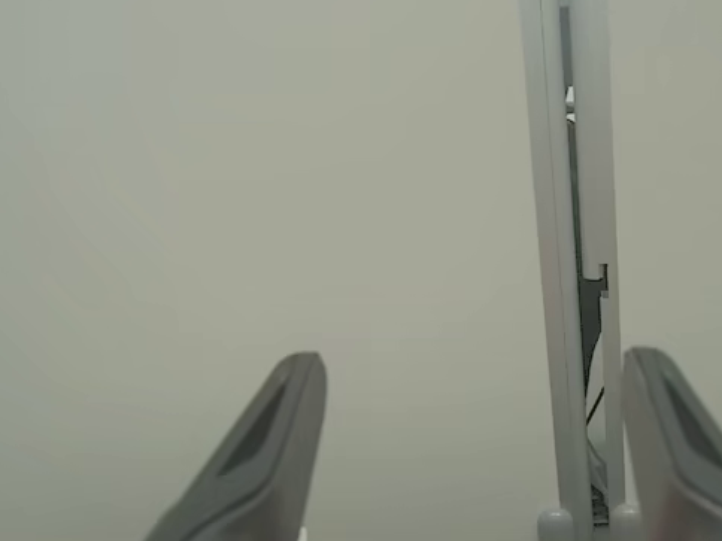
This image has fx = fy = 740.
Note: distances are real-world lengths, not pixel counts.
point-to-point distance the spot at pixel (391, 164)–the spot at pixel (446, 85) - 9.0 centimetres.
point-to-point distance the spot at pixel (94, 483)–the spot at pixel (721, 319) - 70.8 centimetres.
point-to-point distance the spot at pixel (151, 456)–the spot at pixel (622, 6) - 67.5 centimetres.
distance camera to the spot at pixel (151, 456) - 85.5 centimetres.
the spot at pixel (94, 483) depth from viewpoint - 88.4 centimetres.
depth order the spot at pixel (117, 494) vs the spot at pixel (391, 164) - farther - The spot at pixel (117, 494).
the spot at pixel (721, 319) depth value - 65.2 centimetres.
